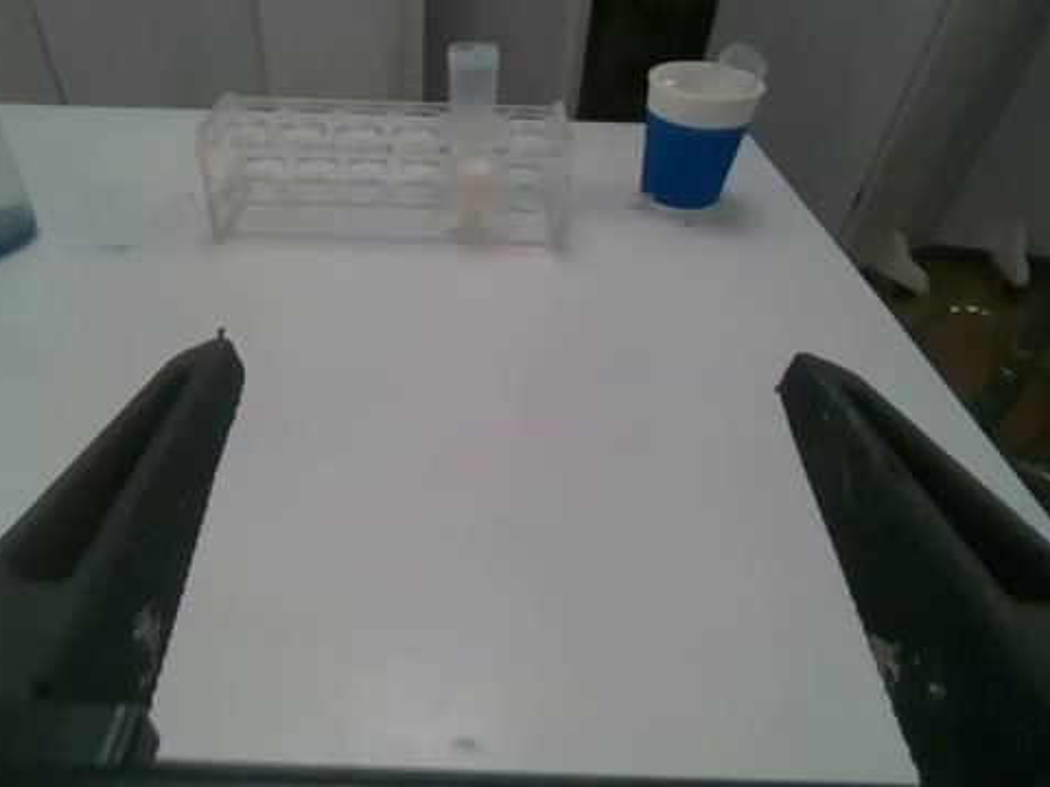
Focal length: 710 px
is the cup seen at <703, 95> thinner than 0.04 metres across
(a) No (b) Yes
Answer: a
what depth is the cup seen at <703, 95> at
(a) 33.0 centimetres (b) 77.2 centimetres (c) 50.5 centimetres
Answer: c
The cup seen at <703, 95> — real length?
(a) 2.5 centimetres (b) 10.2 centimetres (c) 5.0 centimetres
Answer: b
